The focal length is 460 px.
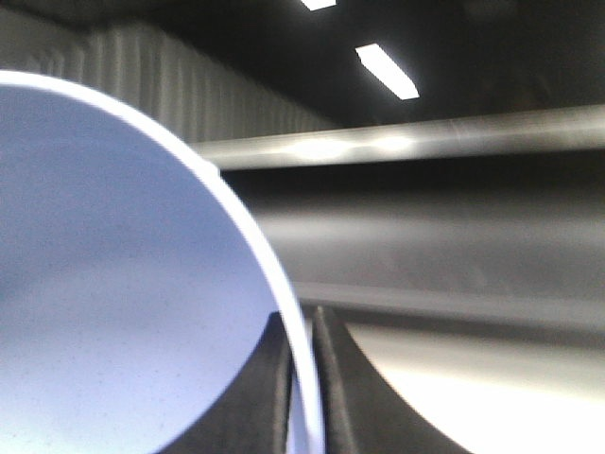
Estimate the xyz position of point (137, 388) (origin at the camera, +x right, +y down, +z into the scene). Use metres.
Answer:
(-0.059, 0.060, 0.164)

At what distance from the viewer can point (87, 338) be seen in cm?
16.9

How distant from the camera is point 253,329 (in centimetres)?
15.4

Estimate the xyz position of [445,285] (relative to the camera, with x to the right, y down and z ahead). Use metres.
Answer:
(0.097, 0.047, 0.323)

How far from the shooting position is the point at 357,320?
0.328 m

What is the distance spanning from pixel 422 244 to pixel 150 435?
0.247 m

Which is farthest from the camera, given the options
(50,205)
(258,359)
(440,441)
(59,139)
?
(50,205)

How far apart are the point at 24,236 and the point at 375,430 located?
0.149 meters

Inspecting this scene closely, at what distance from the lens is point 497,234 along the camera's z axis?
339mm

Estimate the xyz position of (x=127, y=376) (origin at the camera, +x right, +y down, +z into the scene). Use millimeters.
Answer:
(-63, 57, 165)

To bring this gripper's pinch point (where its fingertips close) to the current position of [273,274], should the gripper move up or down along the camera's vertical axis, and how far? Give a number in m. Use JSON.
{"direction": "up", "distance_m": 0.019}

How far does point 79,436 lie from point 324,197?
0.952 ft

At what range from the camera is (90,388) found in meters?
0.166

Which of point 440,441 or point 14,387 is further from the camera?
point 14,387

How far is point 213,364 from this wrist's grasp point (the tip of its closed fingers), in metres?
0.056

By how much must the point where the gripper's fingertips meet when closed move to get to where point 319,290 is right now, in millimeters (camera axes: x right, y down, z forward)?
(10, 24, 236)

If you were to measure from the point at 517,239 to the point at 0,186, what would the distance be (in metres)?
0.308

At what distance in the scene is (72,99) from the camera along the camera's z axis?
0.118m

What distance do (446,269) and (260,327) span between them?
0.702ft

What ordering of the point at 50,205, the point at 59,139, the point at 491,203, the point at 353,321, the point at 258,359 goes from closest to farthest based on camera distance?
the point at 258,359
the point at 59,139
the point at 50,205
the point at 353,321
the point at 491,203

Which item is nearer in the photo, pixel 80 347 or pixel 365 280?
pixel 80 347

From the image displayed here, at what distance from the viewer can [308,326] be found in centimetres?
32.6

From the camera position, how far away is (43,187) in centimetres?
15.6

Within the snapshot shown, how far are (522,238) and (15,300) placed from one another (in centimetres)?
30.4

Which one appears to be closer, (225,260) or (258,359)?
(258,359)

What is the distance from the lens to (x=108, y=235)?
0.168m

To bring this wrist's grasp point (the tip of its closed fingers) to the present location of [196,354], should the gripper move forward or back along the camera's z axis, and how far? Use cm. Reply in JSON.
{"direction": "forward", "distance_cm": 4.5}
